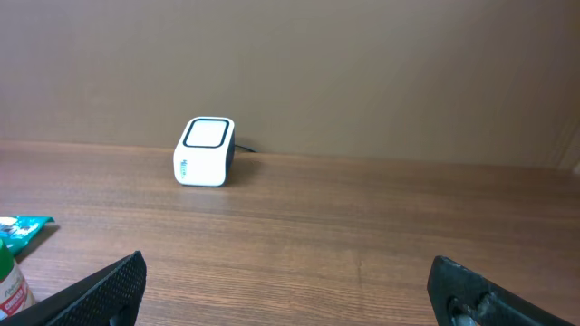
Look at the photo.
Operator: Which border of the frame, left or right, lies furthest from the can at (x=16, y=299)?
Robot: right
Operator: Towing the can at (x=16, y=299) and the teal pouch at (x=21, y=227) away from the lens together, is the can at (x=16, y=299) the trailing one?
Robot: yes
